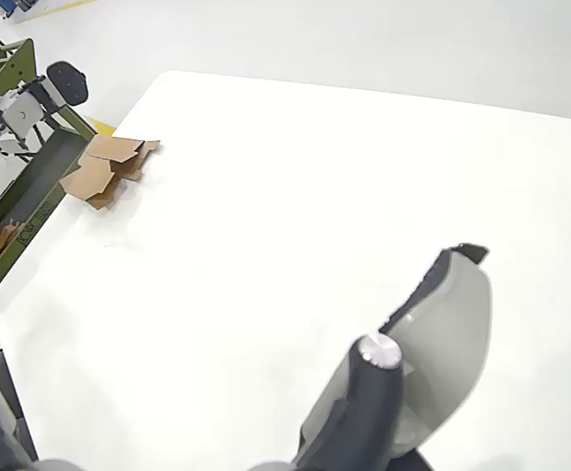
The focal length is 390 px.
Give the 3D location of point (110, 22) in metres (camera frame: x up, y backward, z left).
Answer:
(1.629, -2.626, 1.286)

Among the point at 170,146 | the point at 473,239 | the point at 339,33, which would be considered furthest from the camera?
the point at 339,33

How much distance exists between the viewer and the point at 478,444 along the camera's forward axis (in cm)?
28.4

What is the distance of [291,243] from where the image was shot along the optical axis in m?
0.43

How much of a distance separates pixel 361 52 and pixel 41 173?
119.5 cm

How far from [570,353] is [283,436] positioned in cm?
21.3

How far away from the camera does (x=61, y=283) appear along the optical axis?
555mm

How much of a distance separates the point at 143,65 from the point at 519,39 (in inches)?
68.26

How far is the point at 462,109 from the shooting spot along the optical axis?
42.0 centimetres

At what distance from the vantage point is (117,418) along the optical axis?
40.2cm

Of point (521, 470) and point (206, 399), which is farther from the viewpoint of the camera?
point (206, 399)

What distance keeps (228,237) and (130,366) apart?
0.20m

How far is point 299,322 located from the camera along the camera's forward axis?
0.38 m

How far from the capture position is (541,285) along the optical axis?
318 millimetres

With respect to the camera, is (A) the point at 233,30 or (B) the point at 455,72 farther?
(A) the point at 233,30

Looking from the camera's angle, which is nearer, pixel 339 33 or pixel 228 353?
pixel 228 353

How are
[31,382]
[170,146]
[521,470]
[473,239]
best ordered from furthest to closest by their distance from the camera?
[170,146], [31,382], [473,239], [521,470]

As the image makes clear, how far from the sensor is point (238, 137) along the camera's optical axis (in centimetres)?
55.0

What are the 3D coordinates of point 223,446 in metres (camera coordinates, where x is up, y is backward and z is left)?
(-0.192, -0.346, 0.055)

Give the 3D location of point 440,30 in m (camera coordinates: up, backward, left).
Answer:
(0.669, -1.361, -0.497)

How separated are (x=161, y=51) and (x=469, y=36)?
1528 millimetres

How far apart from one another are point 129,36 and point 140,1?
17.54 inches

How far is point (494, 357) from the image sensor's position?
0.31 m
